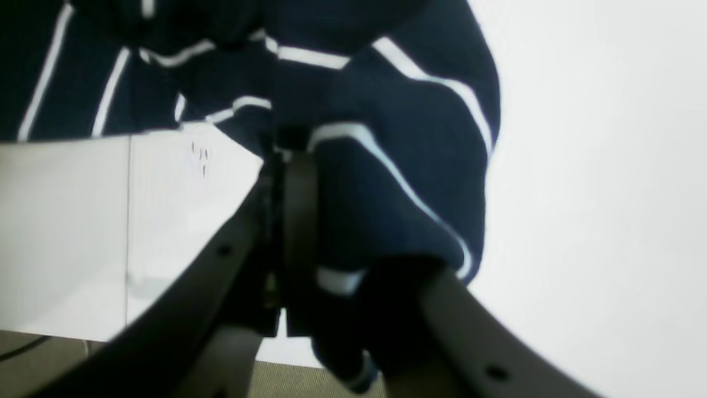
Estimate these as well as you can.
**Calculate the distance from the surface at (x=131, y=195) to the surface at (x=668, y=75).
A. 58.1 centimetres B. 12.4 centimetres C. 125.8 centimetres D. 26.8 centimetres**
D

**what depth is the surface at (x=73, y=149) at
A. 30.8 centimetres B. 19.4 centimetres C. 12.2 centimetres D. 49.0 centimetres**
B

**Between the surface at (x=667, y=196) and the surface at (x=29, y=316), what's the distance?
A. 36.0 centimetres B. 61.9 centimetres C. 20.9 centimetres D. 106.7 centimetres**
A

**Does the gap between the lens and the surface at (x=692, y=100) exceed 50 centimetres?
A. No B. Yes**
A

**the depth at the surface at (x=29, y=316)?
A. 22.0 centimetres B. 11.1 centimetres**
A

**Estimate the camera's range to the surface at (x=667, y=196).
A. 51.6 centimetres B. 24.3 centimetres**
B

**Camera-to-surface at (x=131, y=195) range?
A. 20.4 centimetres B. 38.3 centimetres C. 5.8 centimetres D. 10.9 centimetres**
A

